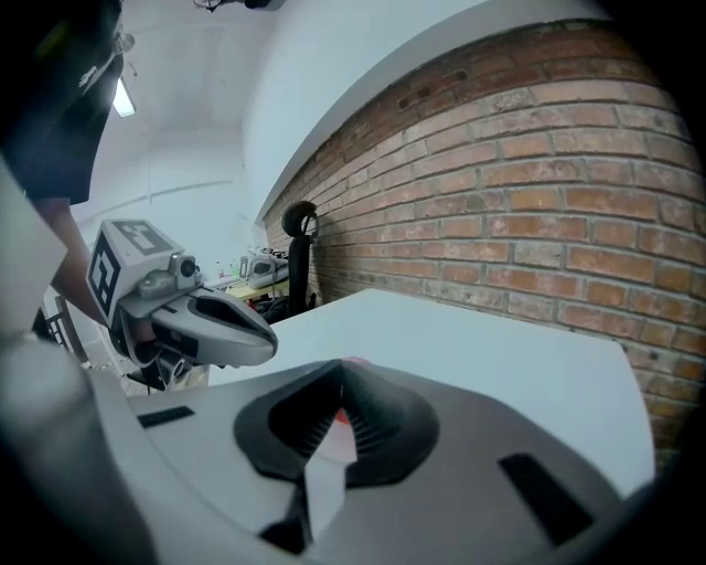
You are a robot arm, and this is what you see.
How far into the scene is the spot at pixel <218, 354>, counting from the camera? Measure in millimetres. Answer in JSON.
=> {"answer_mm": 102}
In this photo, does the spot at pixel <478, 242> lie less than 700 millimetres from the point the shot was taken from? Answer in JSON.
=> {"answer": true}
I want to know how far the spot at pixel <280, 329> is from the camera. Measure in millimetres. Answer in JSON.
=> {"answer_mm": 452}
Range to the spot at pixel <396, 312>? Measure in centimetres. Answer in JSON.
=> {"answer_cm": 47.0}
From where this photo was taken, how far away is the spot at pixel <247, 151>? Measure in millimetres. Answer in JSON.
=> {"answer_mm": 1582}
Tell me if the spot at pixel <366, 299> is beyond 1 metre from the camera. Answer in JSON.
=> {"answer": false}
